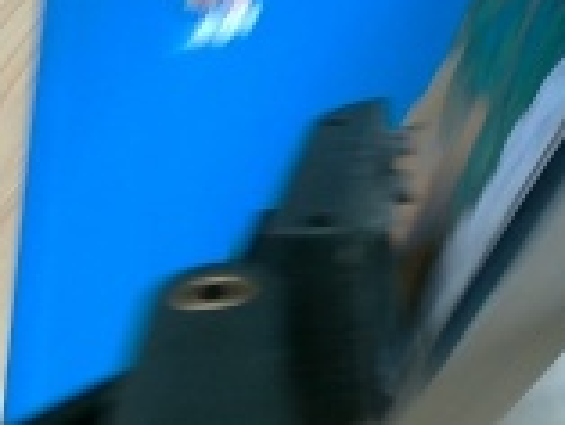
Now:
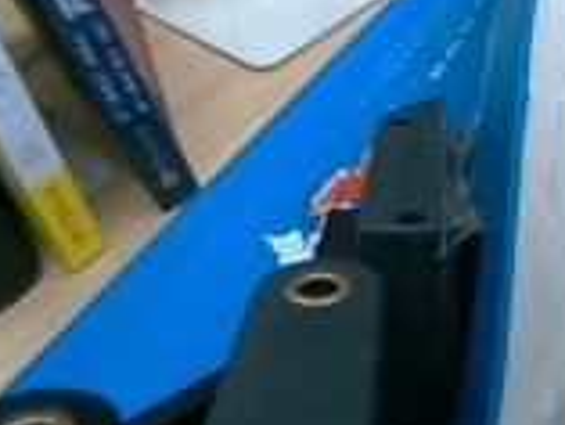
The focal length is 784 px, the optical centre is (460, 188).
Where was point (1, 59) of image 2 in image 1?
out of view
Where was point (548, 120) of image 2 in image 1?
moved
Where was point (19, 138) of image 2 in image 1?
out of view
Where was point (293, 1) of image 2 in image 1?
out of view
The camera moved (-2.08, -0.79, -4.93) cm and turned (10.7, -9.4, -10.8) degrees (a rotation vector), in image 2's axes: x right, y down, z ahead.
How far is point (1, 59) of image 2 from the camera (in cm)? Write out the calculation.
In image 1: out of view, so can't triangulate
Estimated depth ≈ 21.5 cm
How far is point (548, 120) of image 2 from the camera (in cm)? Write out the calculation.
In image 1: it moved, so can't triangulate
Estimated depth ≈ 8.3 cm
